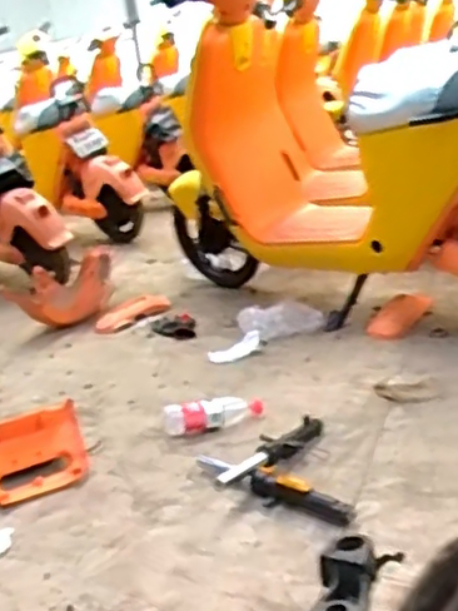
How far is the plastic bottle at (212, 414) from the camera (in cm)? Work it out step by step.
Edge pixels: (162, 421), (263, 407)
Real size ≈ 22.6 cm
Size in the image = √((263 − 162)² + (421 − 407)²) = 102 px
Focal length ≈ 780 px
Depth = focal length × real size / size in the image = 780 × 22.6 / 102 = 172.8 cm
